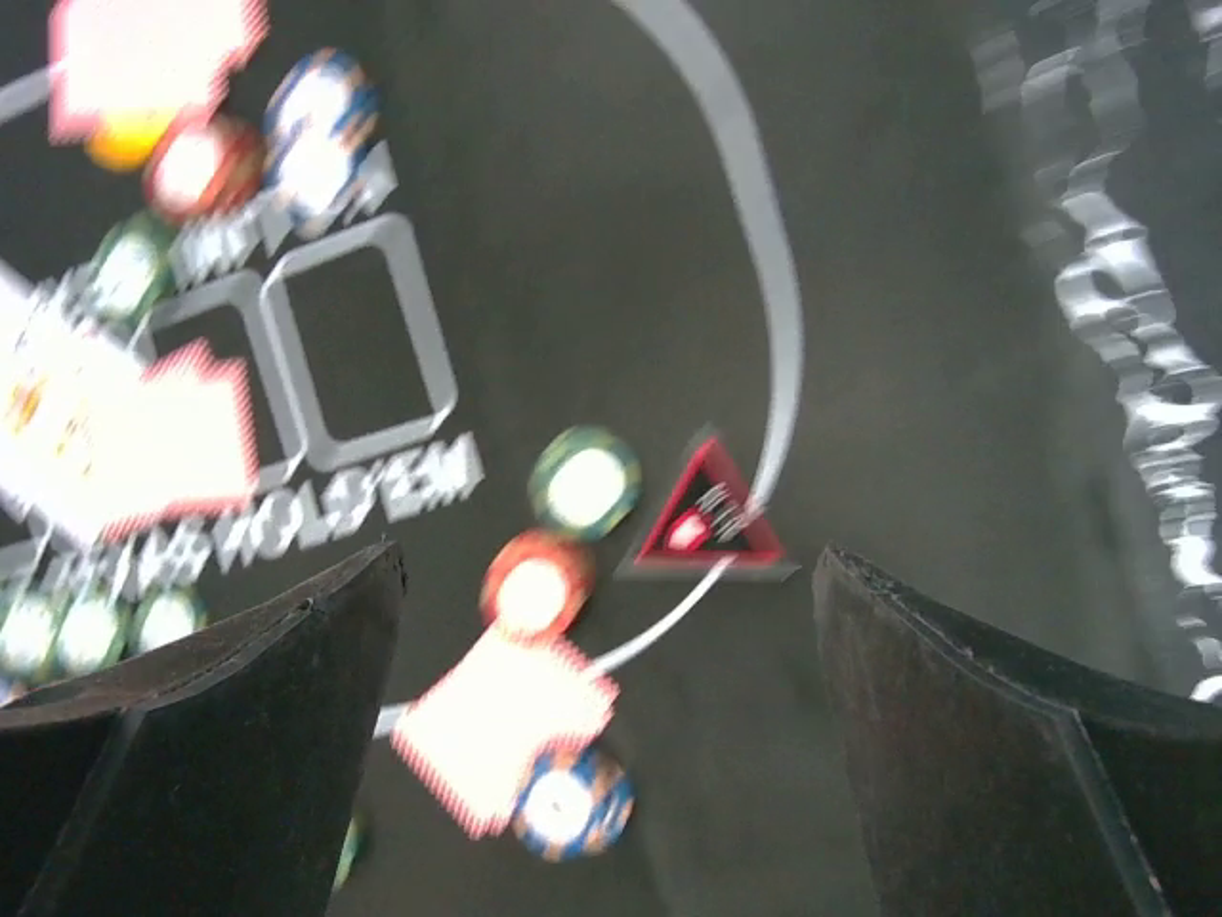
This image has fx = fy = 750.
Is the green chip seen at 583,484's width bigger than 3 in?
Nope
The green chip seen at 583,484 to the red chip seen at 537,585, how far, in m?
0.046
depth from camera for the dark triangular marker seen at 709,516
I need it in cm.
30.7
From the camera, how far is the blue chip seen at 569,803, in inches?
12.4
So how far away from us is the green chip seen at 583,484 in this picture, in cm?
31.3
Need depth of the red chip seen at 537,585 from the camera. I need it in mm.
309
